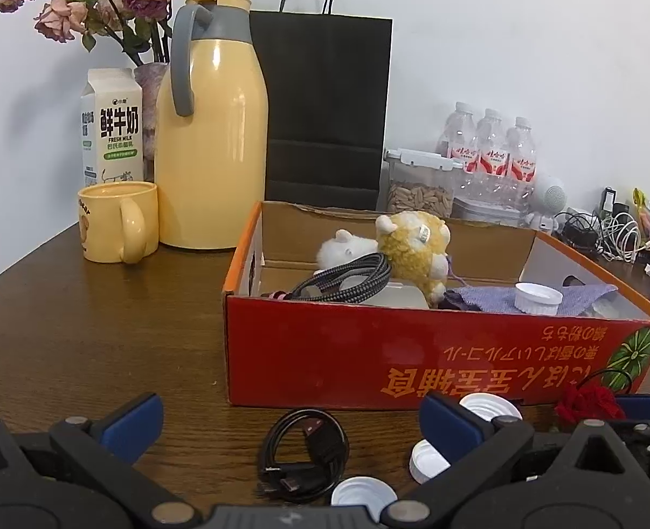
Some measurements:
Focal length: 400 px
1. From the camera, how far is the point at (x=45, y=199)? In inches, please.
25.6
2. From the viewpoint of this shot, is the point at (x=320, y=35) under 10 inches away?
no
3. How far is it from the point at (x=27, y=389) over to the point at (x=45, y=199)? In inches, please.
24.3
4. The point at (x=4, y=187) or the point at (x=473, y=303): which one is farther away from the camera?
point at (x=4, y=187)
5. farther from camera: the point at (x=602, y=174) or the point at (x=27, y=389)?
point at (x=602, y=174)
6. how far between the point at (x=4, y=187) and the point at (x=602, y=174)
In inches, please.
50.4
7. i need the depth for the point at (x=188, y=405)
In inches, please.
8.4
